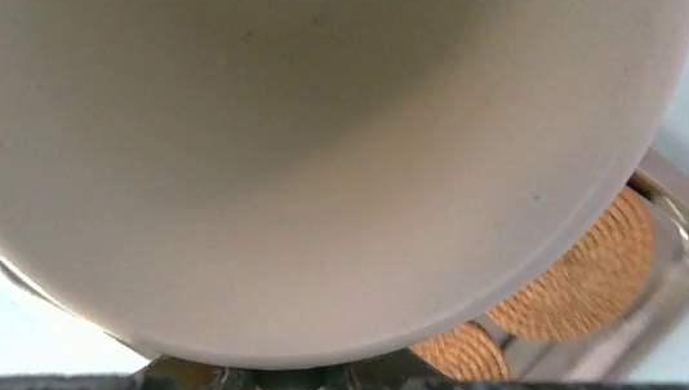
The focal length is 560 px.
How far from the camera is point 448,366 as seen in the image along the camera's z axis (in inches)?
12.81

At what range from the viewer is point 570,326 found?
32.3 cm

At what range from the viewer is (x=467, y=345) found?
324mm

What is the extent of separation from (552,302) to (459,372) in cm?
6.6

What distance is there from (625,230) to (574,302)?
4.7 centimetres

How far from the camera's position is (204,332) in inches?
3.33

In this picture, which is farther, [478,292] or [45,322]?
[45,322]

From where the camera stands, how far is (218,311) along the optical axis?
0.09 metres

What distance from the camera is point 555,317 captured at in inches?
12.65

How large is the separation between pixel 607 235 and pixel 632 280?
0.107 ft

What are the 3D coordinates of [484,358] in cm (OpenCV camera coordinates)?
(8.0, 9.5, 32.7)

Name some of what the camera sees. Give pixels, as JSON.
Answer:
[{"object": "pale green cup", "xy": [283, 118]}]

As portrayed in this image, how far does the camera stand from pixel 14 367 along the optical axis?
0.31 m

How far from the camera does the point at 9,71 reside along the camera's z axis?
3.42 inches

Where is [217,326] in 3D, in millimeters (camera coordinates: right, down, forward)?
(-20, 21, 85)

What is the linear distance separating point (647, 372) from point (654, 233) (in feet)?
0.30

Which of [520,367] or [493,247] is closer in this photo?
[493,247]

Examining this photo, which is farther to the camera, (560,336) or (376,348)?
(560,336)
